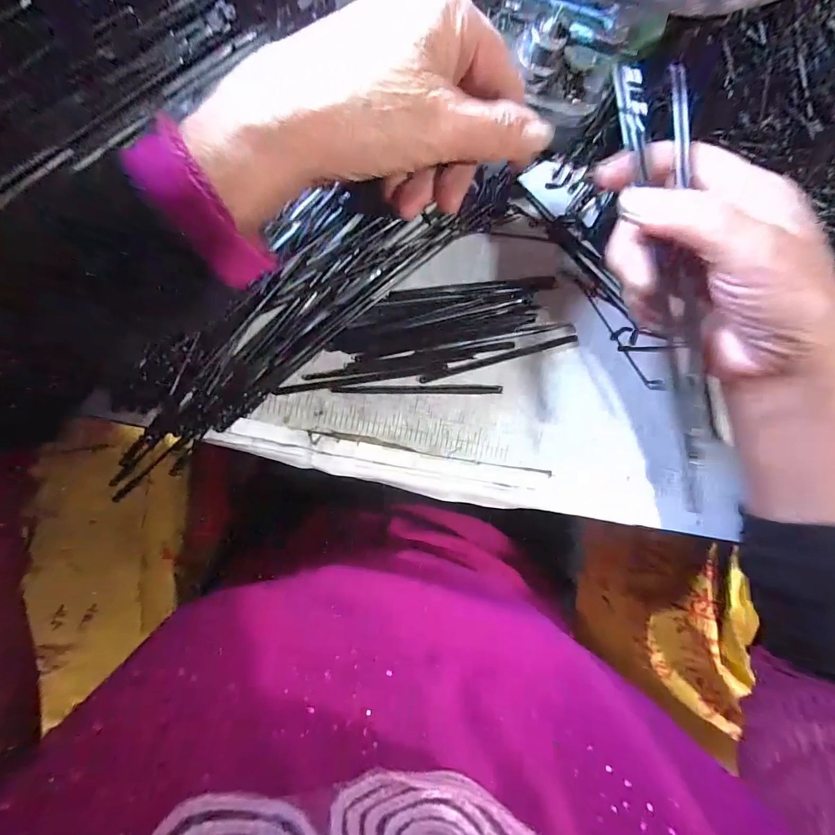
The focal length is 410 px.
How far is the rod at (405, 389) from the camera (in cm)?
24.0
